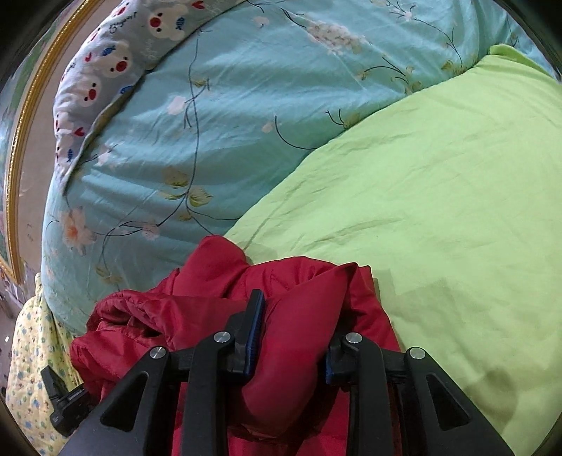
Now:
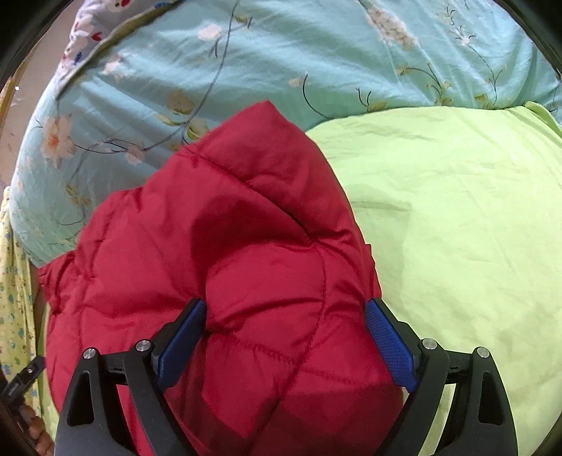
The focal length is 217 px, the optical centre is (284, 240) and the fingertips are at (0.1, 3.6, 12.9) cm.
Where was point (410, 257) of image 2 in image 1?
[412, 265]
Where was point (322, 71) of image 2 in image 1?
[288, 107]
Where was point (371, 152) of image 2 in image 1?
[357, 170]
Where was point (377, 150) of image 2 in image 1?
[362, 166]
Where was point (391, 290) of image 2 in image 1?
[399, 302]
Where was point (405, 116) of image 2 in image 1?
[380, 119]
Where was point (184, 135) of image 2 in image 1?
[188, 205]
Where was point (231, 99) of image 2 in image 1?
[218, 161]
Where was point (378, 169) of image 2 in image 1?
[366, 185]
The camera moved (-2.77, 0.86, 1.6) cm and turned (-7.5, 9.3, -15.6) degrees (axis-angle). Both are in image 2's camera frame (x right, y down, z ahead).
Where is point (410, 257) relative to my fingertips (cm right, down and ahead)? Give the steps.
In image 1: (412, 265)
Lens distortion: significant, but it mostly cancels in the depth
Corrected for the turn = (412, 265) rotated by (7.5, -9.3, 15.6) degrees = (361, 262)
Disparity in x = 361 - 410 = -49 px
Pixels from centre = 361 - 284 = 77 px
Depth = (focal length * move right - pixels from centre * move ahead) / disparity = (217 * (-2.77) - 77 * 1.6) / (-49) = (-601.09 - 123.2) / (-49) = -724.29 / (-49) = 14.8 cm
Right of the camera ~ 9.8 cm
Down from the camera ~ 1.3 cm
From the fingertips = (right, down, depth) - fingertips = (9.8, 1.3, 14.8) - (0.1, 3.6, 12.9) = (9.7, -2.3, 1.9) cm
Is that point where the fingertips would close? no
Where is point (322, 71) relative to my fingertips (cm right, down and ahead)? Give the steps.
In image 1: (288, 107)
Lens distortion: too large to triangulate
Estimated depth ~ 20.0 cm
Right of the camera ~ 4.6 cm
Down from the camera ~ -20.5 cm
From the fingertips = (right, down, depth) - fingertips = (4.6, -20.5, 20.0) - (0.1, 3.6, 12.9) = (4.5, -24.1, 7.1) cm
Is that point where the fingertips would close? no
